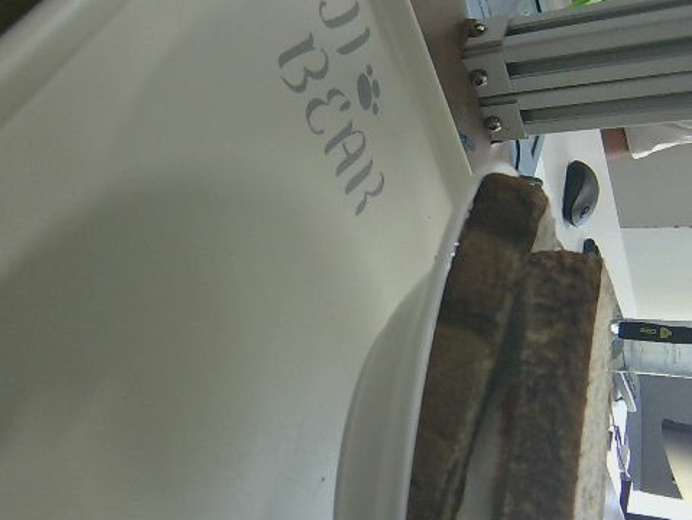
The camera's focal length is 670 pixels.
From this vantage point, how far off is the spot at pixel (247, 265)? -> The depth is 213 mm.
From this vantage point, how far off is the spot at pixel (463, 237)? -> The depth is 165 mm.
From this vantage point, how far off is the spot at pixel (552, 226)? -> The depth is 172 mm.
From this vantage point, how far off is the spot at pixel (390, 52)? -> The depth is 296 mm.
From this vantage point, how far off is the spot at pixel (354, 19)? -> The depth is 272 mm.
From this vantage point, how far off is the spot at pixel (78, 176)? -> The depth is 159 mm.
Depth reading at the spot at pixel (340, 289)? -> About 261 mm.
For the log: distance between the spot at pixel (78, 176) and the spot at pixel (340, 289)? -> approx 123 mm
